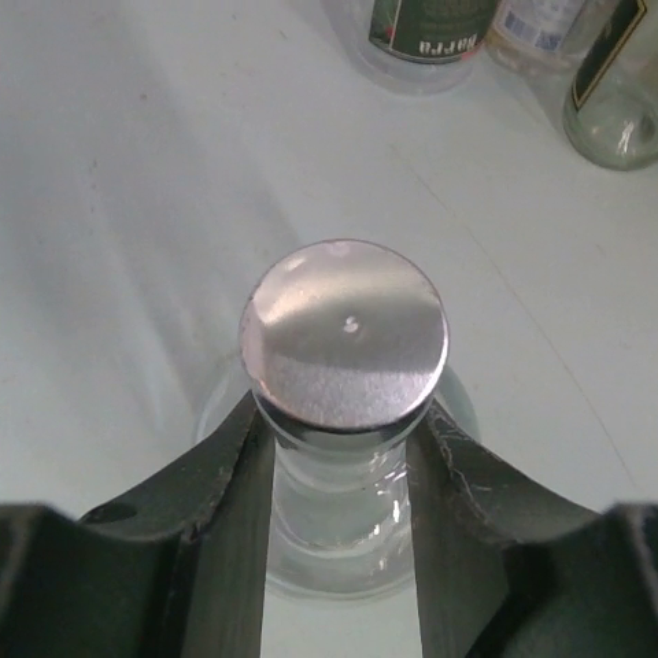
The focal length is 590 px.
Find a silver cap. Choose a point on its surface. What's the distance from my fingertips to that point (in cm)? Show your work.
Where the fingertips would meet: at (347, 400), depth: about 14.9 cm
Silver cap: at (342, 325), depth: about 9.1 cm
Ahead = object depth - fingertip depth = 9.1 - 14.9 = -5.8 cm
Right of the fingertips: about 0.0 cm
Down from the fingertips: about -1.8 cm
Distance = sqrt(ahead^2 + right^2 + down^2) = sqrt((-5.8)^2 + 0.0^2 + (-1.8)^2) = 6.1 cm
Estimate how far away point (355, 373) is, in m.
0.089
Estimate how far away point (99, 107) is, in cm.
37.2
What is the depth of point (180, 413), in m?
0.314
